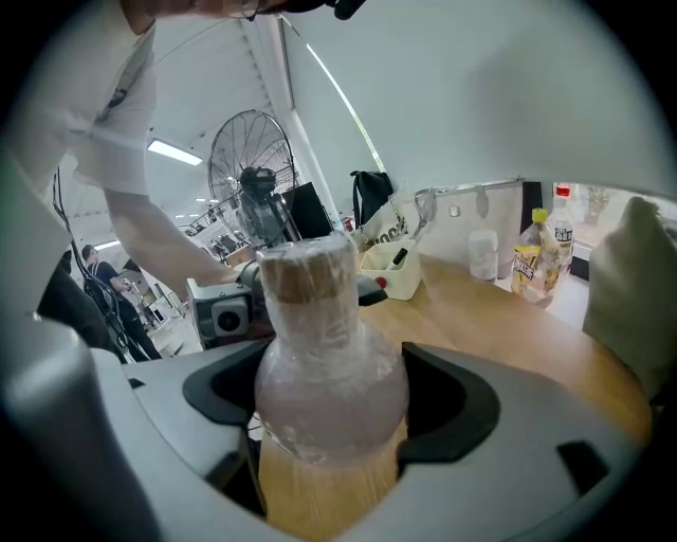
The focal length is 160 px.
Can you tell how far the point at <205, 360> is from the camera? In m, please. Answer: 0.06 m.
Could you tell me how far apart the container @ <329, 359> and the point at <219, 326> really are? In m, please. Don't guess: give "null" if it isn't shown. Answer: 0.10 m.
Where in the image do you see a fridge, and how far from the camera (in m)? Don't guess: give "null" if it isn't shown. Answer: null
